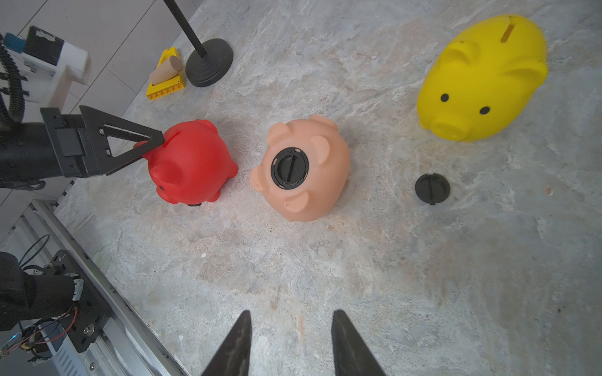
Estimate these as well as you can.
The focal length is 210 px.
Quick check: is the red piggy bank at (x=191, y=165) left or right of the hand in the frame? Left
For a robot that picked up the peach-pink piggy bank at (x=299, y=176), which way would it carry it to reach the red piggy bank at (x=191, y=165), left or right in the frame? Left
